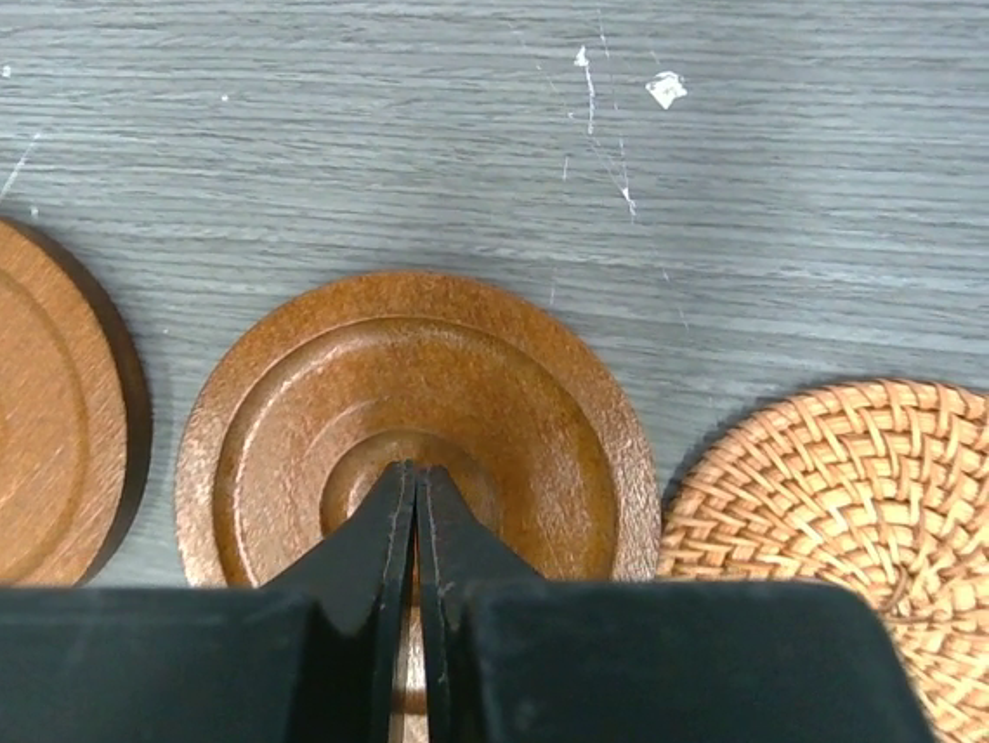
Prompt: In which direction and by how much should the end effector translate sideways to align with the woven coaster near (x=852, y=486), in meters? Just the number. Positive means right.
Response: +0.092

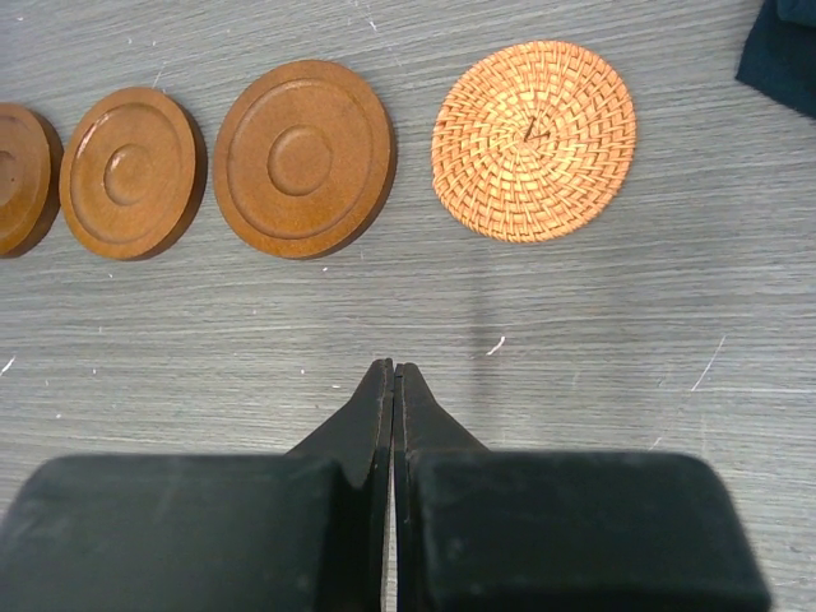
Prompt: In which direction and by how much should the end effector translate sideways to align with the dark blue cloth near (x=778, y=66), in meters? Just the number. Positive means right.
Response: +0.160

